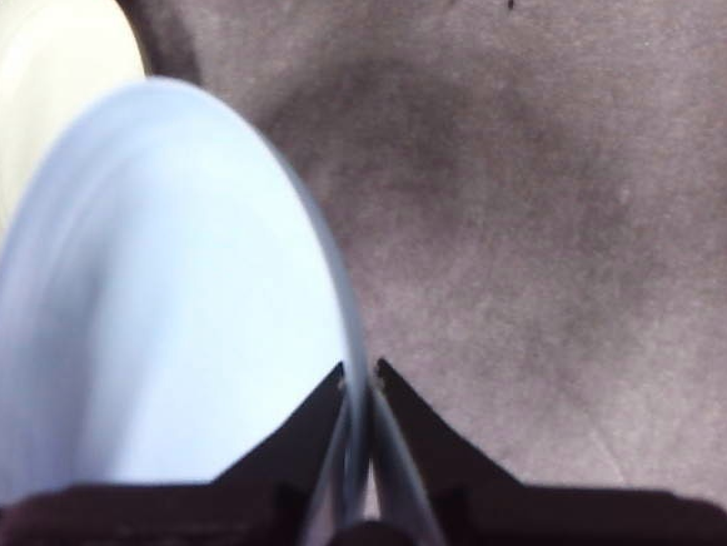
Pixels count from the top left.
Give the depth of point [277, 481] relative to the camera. About 7.9 centimeters.
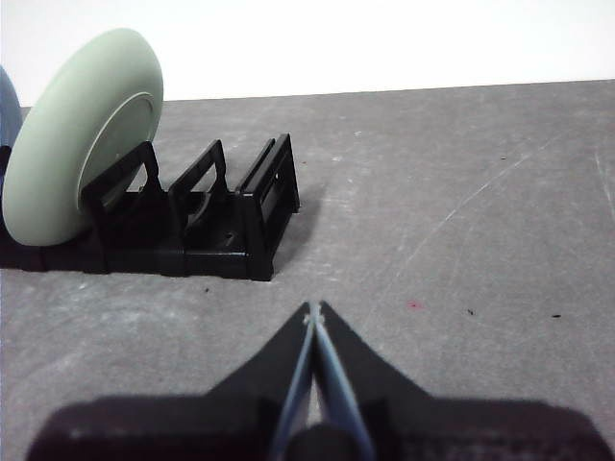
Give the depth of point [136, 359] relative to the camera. About 28.7 centimeters.
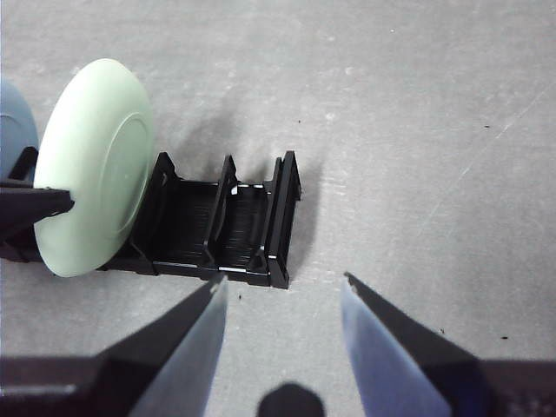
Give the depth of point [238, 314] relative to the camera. About 39.5 centimeters.
